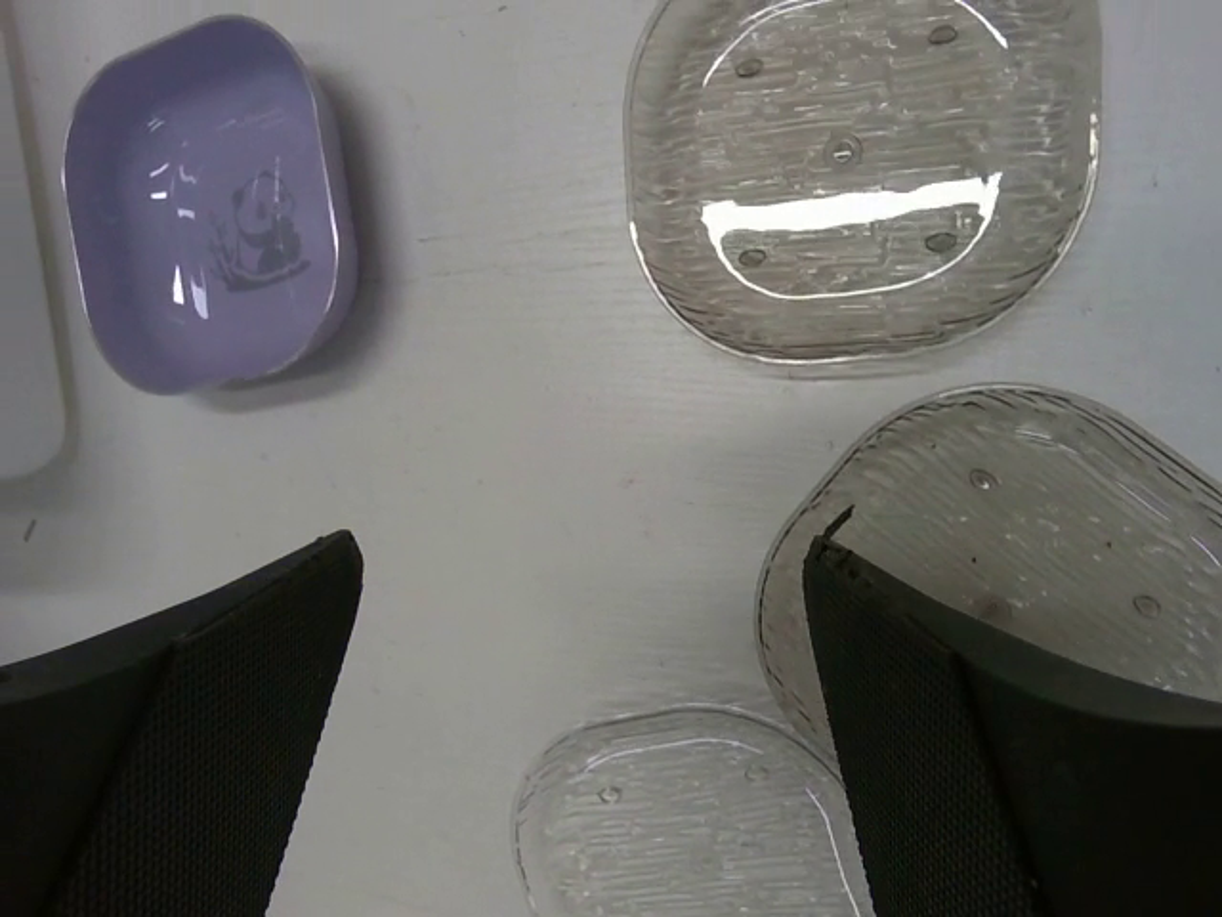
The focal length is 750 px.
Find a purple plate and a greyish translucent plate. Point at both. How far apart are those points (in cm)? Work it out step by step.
Purple plate: at (205, 190), depth ≈ 34.3 cm
Greyish translucent plate: at (863, 172), depth ≈ 25.2 cm
Gap across the image ≈ 27.5 cm
Depth gap = 34.3 - 25.2 = 9.1 cm
Total distance = sqrt(gap across the image^2 + depth gap^2) = sqrt(27.5^2 + 9.1^2) = 29.0 cm
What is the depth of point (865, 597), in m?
0.113
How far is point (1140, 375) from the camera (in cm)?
23.0
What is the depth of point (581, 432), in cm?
29.7
